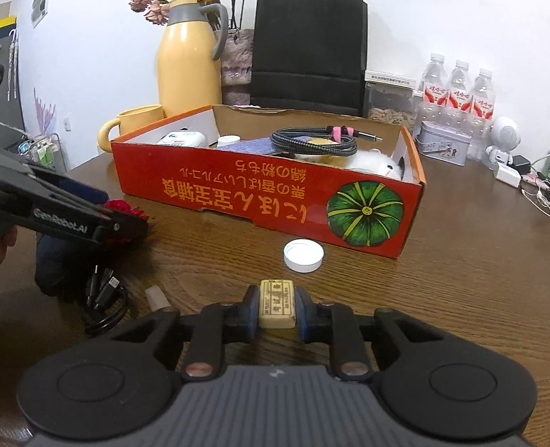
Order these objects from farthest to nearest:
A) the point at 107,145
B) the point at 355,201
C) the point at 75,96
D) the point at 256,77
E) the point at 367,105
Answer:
1. the point at 75,96
2. the point at 256,77
3. the point at 367,105
4. the point at 107,145
5. the point at 355,201

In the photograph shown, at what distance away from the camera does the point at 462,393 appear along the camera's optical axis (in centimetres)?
3.7

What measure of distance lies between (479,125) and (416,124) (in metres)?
0.162

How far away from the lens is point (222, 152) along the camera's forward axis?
20.9 centimetres

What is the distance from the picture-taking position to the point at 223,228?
24.0 cm

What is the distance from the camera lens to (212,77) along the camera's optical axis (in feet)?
1.559

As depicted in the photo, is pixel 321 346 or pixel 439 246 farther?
pixel 439 246

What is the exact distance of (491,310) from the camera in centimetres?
15.1

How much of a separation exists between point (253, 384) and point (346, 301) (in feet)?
0.441

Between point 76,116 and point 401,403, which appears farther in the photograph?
point 76,116

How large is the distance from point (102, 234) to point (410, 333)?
0.165 m

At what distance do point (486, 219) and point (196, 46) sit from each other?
0.568 meters

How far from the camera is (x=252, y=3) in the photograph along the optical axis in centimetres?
53.1

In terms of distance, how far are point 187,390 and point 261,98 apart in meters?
0.622

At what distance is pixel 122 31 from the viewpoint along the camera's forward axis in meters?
0.714

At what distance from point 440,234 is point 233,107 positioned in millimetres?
373

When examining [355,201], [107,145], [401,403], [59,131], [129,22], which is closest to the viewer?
[401,403]

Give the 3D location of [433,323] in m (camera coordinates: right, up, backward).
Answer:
(0.109, -0.069, -0.150)

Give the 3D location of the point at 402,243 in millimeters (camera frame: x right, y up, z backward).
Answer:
(102, -16, -194)

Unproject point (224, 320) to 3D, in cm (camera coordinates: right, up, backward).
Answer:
(-1.7, -3.3, -8.6)

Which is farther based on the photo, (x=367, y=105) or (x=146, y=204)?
(x=367, y=105)

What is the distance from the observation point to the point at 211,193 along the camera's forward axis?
9.48 inches

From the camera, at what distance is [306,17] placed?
43.4 cm
